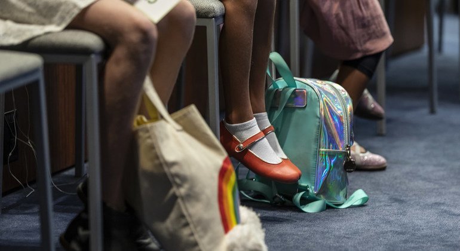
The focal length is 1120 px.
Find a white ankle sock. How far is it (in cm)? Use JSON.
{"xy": [256, 146], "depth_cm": 265.4}
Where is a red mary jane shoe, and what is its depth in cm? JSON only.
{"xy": [254, 160], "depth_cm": 265.9}
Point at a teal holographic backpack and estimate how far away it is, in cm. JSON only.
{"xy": [309, 143], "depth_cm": 271.5}
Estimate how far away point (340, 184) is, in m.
2.748
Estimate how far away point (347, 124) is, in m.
2.762
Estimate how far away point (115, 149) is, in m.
2.162
